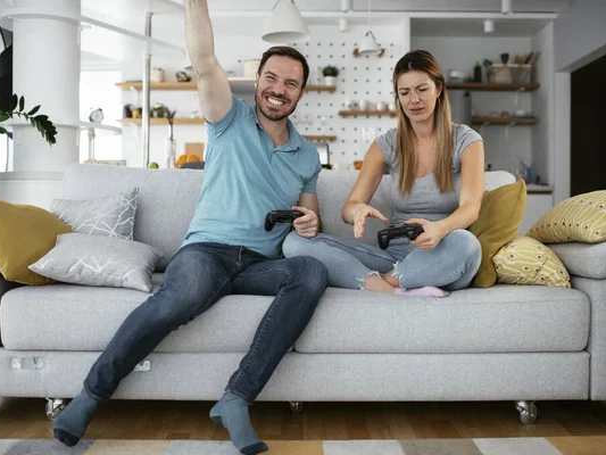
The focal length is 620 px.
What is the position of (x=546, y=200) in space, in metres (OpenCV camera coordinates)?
(2.52, -0.28, 6.48)

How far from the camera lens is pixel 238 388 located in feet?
5.29

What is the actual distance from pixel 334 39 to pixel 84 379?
5.60 metres

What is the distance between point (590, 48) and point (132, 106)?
4617mm

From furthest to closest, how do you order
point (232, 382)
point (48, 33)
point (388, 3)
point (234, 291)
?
point (388, 3) → point (48, 33) → point (234, 291) → point (232, 382)

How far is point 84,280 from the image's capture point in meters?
1.87

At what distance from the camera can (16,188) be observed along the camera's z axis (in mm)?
3758

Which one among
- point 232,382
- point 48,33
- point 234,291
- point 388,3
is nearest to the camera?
point 232,382

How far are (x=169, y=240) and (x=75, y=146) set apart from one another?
6.42 ft

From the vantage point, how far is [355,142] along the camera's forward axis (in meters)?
6.77

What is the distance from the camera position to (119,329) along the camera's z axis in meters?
1.64

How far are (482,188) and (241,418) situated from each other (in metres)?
1.09

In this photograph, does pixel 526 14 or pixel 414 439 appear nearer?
pixel 414 439

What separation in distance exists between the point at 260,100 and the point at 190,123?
4.93 m

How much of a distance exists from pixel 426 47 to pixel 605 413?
18.9ft

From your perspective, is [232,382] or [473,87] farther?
[473,87]

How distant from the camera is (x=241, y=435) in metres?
1.54

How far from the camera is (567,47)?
6.17 metres

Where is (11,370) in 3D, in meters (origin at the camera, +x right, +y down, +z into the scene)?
(-0.86, 0.42, 1.82)

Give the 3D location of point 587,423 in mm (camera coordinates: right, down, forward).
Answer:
(869, 600, 1913)

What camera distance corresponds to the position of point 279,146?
2.08m

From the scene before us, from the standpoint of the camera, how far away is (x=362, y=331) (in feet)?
5.95

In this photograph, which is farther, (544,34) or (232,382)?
(544,34)
